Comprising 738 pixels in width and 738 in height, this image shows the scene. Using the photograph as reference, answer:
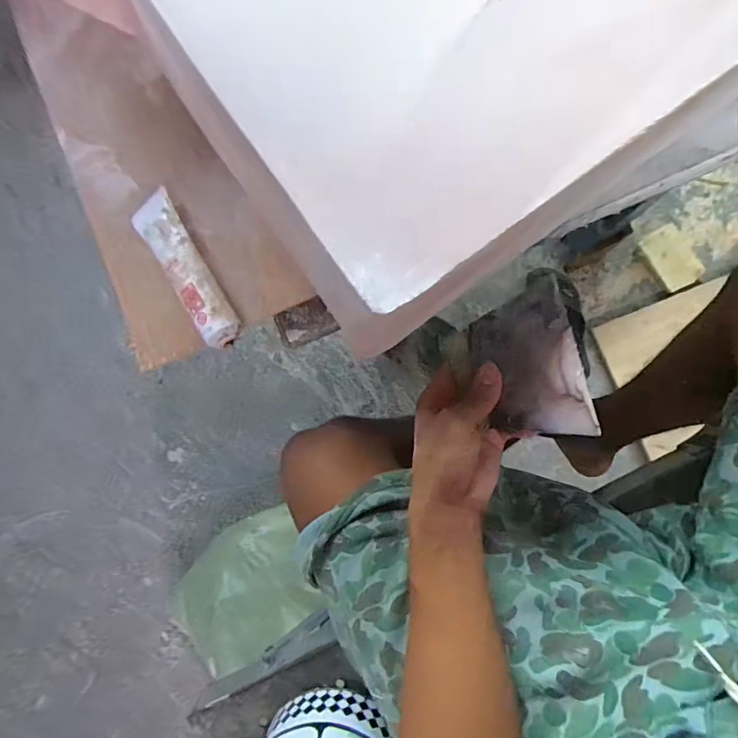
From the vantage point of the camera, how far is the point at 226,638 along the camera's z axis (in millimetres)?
1066

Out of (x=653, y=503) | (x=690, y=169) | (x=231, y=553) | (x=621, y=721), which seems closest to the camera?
(x=621, y=721)

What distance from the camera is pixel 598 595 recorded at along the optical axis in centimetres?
37.8

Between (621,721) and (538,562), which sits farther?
(538,562)

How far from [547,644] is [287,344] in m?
0.336

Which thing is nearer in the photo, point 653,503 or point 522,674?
point 522,674

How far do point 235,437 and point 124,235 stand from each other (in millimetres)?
807

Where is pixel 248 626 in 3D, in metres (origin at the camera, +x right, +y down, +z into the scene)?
(-0.272, 0.583, 1.058)

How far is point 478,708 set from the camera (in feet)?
1.065

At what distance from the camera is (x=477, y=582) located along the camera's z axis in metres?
0.353

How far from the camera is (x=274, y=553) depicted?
1008 millimetres

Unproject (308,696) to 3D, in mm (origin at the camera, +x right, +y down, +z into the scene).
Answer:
(-64, 348, 497)

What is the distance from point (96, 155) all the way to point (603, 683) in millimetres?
665

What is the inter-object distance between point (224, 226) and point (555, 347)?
1.080 ft

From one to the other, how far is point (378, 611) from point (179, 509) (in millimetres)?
1053

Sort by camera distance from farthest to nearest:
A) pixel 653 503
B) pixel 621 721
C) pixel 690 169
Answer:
1. pixel 653 503
2. pixel 690 169
3. pixel 621 721

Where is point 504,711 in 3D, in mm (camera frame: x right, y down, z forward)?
(95, 240, 328)

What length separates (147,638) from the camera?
144.7 centimetres

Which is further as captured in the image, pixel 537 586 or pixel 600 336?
pixel 600 336

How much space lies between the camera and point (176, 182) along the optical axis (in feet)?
1.483

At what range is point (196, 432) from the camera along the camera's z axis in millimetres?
1240

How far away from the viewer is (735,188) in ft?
3.417

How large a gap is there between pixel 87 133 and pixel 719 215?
1.221m
